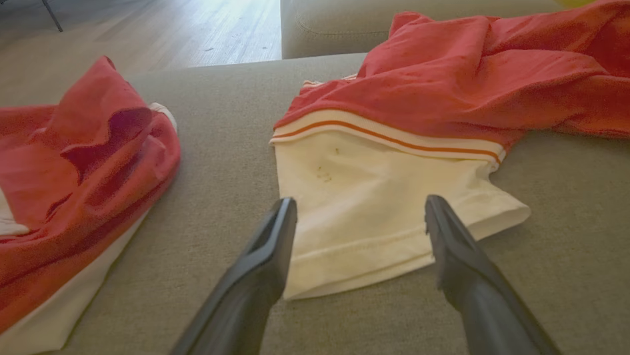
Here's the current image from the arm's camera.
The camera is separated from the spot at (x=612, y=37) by 23.1 cm.
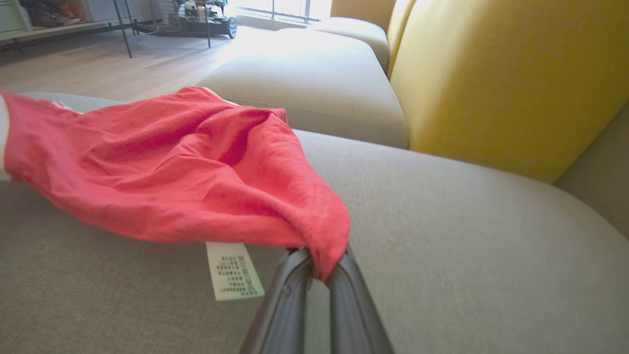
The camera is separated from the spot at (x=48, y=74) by 129.6 cm.
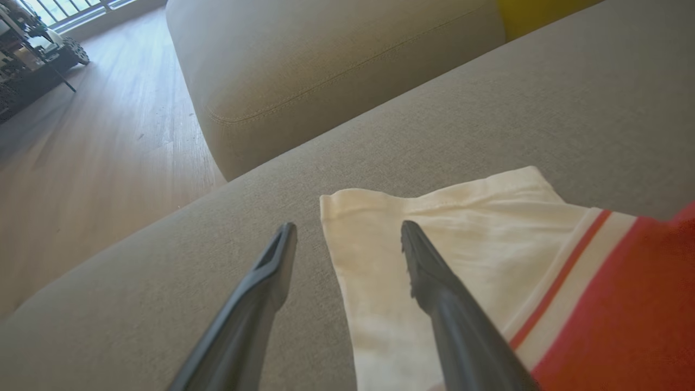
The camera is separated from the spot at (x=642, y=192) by 14.3 cm.
